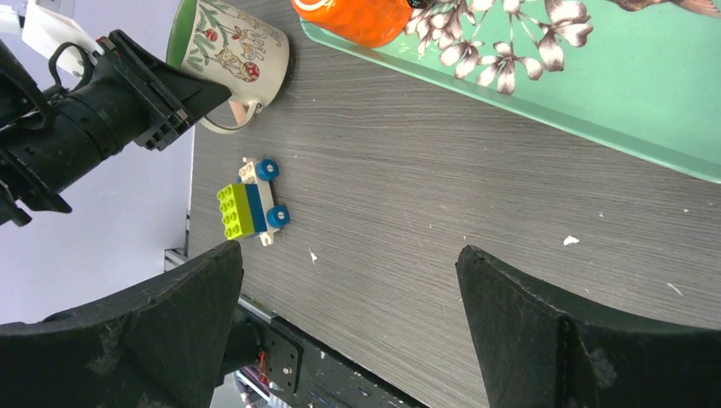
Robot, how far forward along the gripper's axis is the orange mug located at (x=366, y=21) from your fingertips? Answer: roughly 0.253 m
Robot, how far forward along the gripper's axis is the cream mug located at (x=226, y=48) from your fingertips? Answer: roughly 0.299 m
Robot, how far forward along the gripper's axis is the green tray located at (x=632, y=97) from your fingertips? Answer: roughly 0.128 m
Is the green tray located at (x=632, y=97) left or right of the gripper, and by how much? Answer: 0.186 m right
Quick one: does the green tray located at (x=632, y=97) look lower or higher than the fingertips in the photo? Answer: higher
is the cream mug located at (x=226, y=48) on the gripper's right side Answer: no
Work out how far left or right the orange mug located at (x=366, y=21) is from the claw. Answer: 0.013 m right
